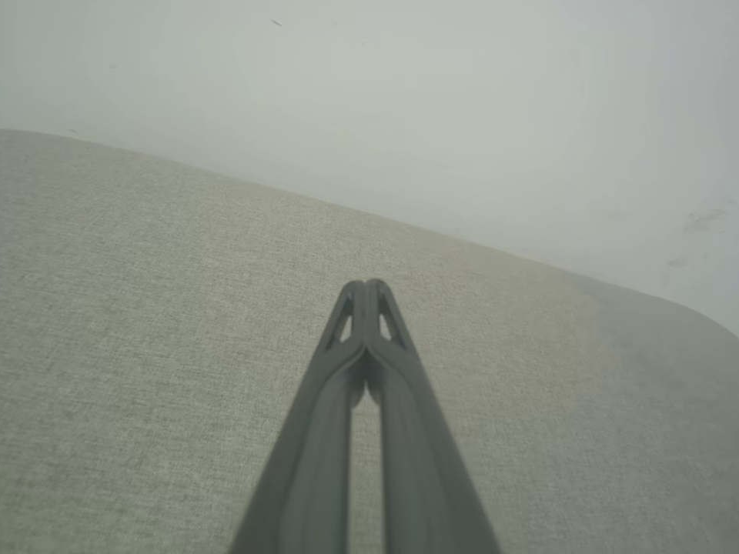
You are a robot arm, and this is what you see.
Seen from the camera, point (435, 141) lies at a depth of 59.9 cm.
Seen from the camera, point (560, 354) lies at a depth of 33.4 cm.
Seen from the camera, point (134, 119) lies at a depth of 56.2 cm.
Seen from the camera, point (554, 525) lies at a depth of 21.1 cm.
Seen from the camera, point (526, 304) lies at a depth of 39.2 cm.
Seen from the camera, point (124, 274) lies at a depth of 25.5 cm.
